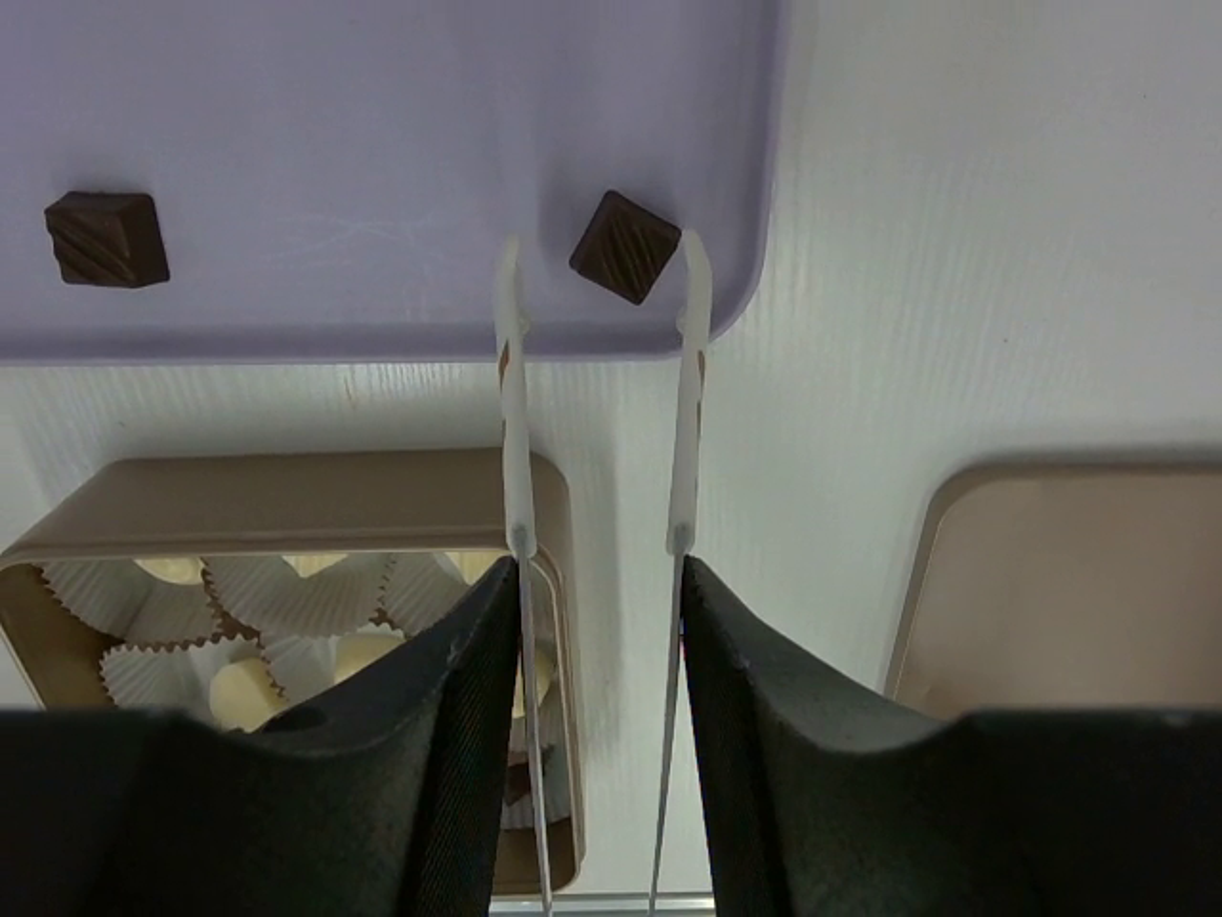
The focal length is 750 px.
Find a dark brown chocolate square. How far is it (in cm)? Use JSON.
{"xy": [625, 247], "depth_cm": 22.5}
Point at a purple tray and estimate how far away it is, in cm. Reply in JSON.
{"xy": [340, 157], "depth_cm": 22.5}
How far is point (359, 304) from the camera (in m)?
0.247
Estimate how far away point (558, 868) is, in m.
0.319
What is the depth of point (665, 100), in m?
0.218
